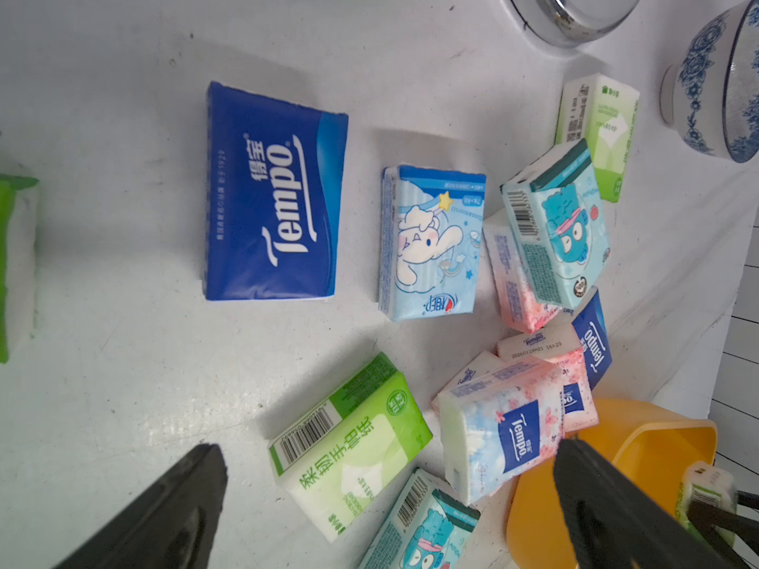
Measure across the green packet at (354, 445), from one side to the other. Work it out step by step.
Actual size ≈ 5.4 cm
Edges: (318, 403), (388, 484)
Size in pixels = √((388 - 318)² + (484 - 403)²) = 107 px
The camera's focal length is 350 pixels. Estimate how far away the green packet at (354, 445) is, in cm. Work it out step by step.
Depth = focal length × actual size / size in pixels = 350 × 5.4 / 107 = 17.7 cm
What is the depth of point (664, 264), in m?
0.376
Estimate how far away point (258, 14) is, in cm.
14.6
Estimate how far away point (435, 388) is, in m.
0.235
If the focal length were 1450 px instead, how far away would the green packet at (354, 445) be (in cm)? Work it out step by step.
Depth = focal length × actual size / size in pixels = 1450 × 5.4 / 107 = 73.2 cm
